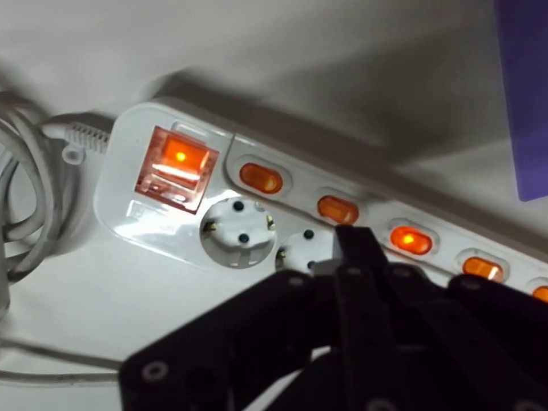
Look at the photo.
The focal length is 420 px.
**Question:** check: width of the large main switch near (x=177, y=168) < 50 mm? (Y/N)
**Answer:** Y

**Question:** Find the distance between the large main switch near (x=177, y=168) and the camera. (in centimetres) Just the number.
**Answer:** 20.4

